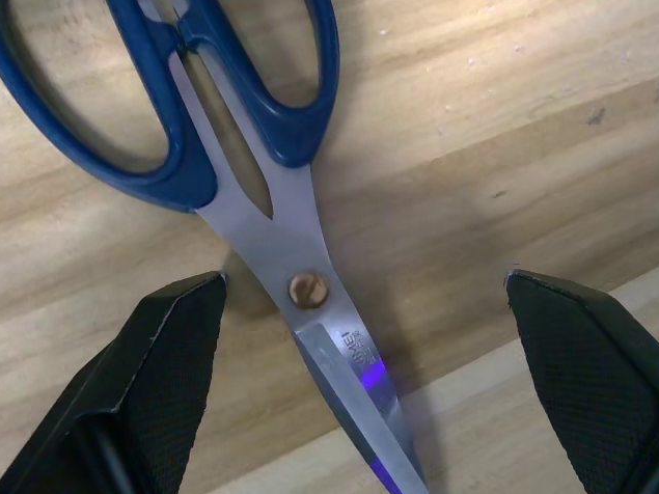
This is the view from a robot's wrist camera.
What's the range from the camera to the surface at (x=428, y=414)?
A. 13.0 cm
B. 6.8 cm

A

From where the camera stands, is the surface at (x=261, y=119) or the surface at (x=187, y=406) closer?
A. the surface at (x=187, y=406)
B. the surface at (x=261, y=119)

A

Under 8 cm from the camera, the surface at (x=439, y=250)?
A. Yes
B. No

B

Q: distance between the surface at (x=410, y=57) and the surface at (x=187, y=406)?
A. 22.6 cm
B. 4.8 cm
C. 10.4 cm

C

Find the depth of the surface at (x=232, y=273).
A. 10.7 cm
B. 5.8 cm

A

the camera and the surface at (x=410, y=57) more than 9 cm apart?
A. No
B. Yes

B

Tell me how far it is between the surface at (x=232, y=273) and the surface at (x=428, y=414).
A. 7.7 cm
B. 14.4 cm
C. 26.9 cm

A

